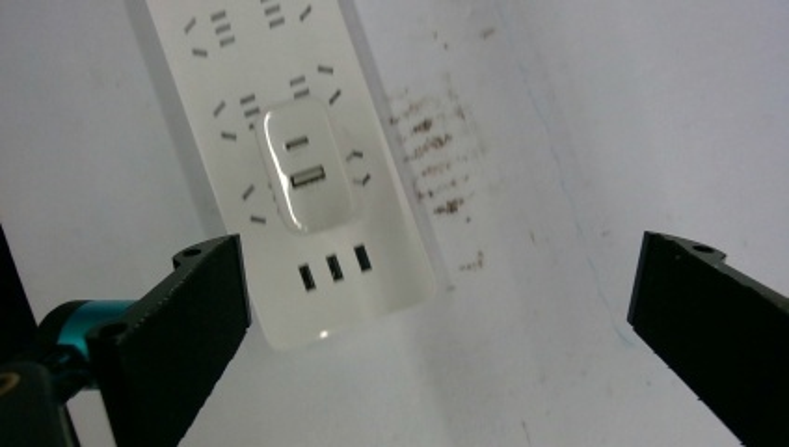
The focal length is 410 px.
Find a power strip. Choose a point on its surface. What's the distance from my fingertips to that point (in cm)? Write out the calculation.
Where the fingertips would meet: pixel (426, 246), depth: about 11.2 cm
Power strip: pixel (261, 58), depth: about 19.1 cm
Ahead = object depth - fingertip depth = 19.1 - 11.2 = 7.9 cm
Right of the fingertips: about -7.2 cm
Down from the fingertips: about -8.4 cm
Straight-line distance = sqrt(ahead^2 + right^2 + down^2) = sqrt(7.9^2 + (-7.2)^2 + (-8.4)^2) = 13.6 cm
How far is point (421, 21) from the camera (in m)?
0.217
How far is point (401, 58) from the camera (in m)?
0.217
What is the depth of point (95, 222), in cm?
22.4
